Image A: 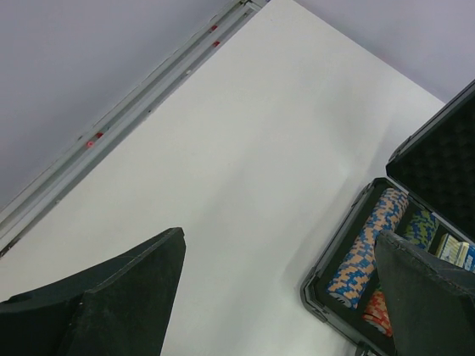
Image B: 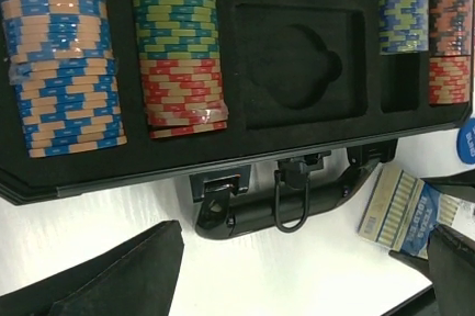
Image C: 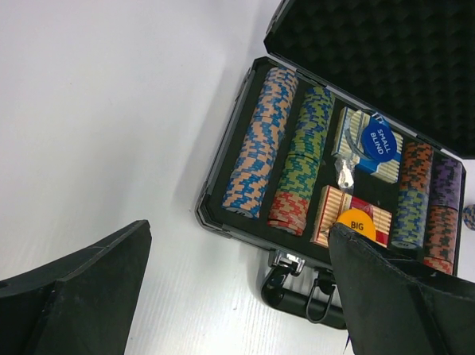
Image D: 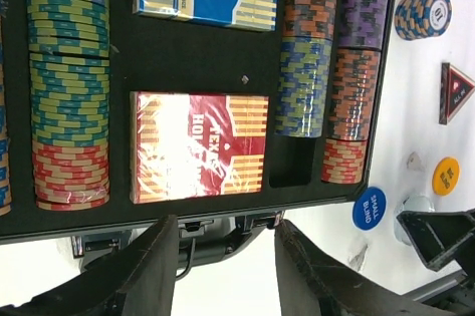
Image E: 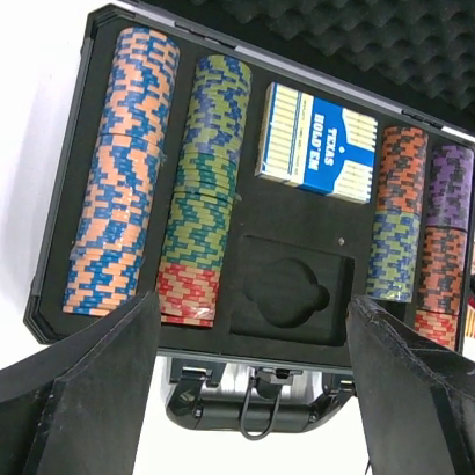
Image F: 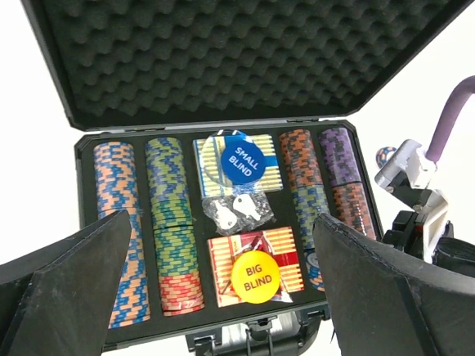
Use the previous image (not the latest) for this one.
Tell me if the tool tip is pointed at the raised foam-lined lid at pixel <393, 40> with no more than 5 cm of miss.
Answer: no
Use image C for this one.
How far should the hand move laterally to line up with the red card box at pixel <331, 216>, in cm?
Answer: 10.0 cm to the right
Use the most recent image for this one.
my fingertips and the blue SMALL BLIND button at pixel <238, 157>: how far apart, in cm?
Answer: 19.1 cm
